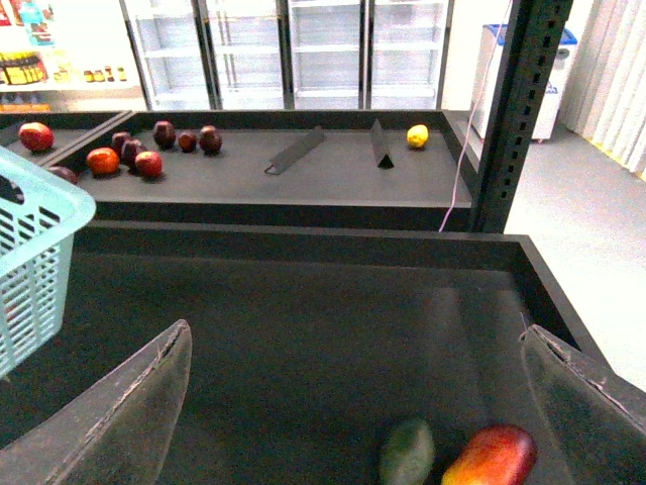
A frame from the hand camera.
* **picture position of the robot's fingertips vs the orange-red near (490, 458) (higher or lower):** higher
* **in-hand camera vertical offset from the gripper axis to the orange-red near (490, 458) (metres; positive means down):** 0.332
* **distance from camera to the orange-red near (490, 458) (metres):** 0.419
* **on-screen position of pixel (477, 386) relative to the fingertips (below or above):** below
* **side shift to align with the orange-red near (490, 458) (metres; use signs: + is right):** 0.168
